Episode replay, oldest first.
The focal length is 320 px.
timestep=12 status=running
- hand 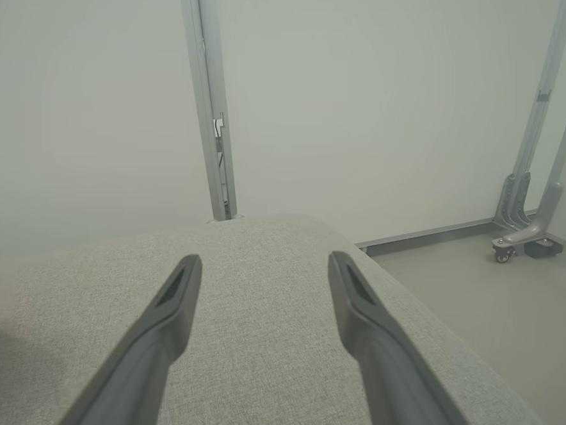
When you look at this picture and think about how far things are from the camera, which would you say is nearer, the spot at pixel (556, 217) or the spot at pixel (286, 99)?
the spot at pixel (286, 99)

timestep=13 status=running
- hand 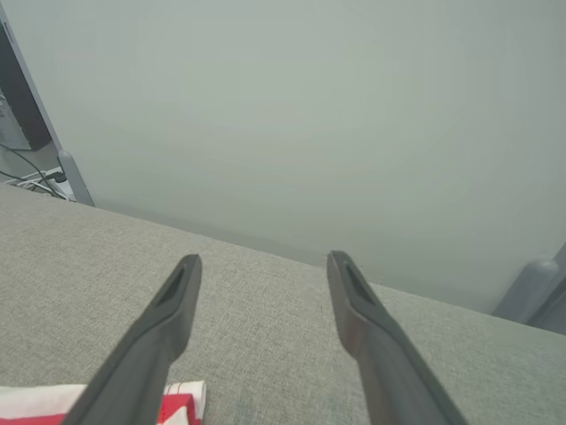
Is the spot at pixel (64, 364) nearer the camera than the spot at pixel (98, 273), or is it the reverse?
the spot at pixel (64, 364)

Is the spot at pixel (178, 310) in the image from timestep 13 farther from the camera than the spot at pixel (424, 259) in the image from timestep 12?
no

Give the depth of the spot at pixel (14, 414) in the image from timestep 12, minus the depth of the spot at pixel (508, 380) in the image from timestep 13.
3.2 cm

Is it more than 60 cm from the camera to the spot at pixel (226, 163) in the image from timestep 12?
yes

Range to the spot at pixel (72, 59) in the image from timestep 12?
about 61.6 cm

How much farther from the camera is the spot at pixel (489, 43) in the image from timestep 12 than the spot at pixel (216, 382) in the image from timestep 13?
74.4 cm

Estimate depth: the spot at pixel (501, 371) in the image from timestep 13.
about 17.6 cm

